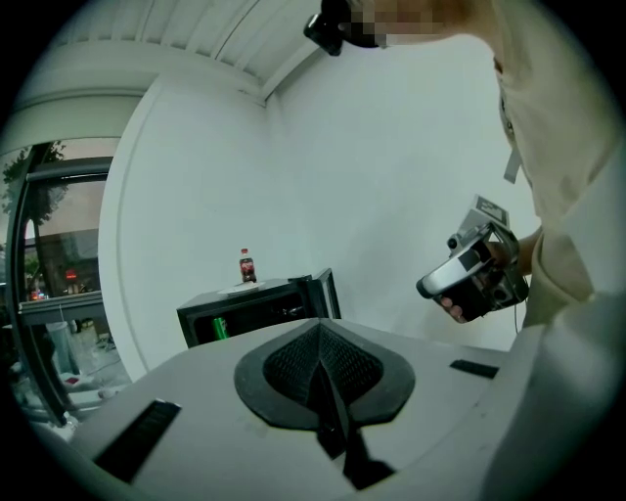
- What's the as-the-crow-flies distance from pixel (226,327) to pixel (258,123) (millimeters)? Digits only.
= 1427
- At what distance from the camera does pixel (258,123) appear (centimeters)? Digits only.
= 96.5
